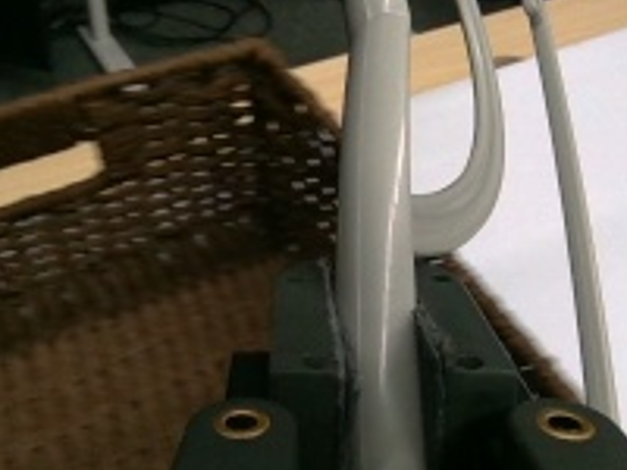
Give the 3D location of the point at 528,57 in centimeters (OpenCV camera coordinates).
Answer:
(19.3, -15.9, 62.5)

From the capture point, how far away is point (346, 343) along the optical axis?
0.09m

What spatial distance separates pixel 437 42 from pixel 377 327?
1.973ft

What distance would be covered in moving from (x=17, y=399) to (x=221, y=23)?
1.81 m

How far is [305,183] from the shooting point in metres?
0.34

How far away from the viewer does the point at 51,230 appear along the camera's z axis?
13.57 inches

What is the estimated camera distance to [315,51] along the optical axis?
1.94m

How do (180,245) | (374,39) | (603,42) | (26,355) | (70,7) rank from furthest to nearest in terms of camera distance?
(70,7), (603,42), (180,245), (26,355), (374,39)

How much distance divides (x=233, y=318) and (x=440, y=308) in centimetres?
28.3

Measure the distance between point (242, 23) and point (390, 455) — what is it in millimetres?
2038

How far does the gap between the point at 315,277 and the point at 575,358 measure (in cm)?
31.8

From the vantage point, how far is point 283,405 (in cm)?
7.9

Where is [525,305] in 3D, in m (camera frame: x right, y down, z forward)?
(0.127, 0.043, 0.409)

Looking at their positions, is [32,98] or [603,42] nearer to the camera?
[32,98]

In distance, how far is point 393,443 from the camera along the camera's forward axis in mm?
81

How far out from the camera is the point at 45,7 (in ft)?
6.18

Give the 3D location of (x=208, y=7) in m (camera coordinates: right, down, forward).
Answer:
(-0.313, -0.672, 2.051)

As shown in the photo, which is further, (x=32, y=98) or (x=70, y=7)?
(x=70, y=7)

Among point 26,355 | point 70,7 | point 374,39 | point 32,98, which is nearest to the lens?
point 374,39

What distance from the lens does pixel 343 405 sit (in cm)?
8.0

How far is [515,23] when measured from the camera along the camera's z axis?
678 millimetres

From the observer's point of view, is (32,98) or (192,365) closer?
(32,98)

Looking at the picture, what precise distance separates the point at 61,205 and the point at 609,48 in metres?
0.51
